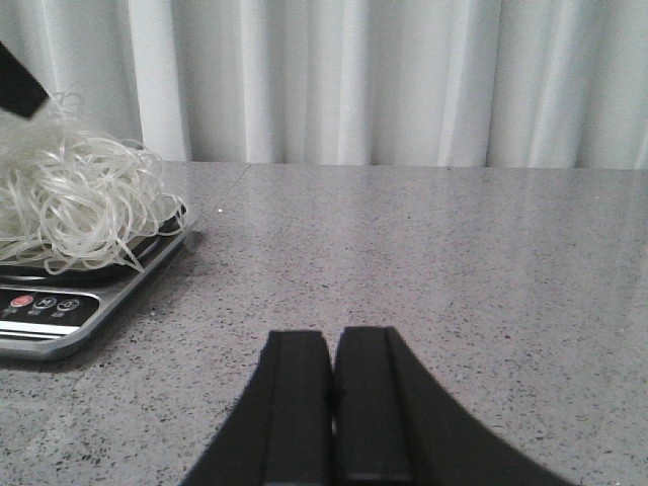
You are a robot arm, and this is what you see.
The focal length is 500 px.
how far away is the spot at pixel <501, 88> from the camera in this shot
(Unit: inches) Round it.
27 in.

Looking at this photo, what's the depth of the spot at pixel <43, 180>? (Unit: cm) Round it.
33 cm.

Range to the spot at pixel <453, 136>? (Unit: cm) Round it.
69 cm.

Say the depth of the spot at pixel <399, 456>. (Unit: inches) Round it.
3 in.

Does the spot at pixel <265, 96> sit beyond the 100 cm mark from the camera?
No.

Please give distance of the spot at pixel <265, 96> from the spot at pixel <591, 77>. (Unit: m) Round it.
0.43 m.

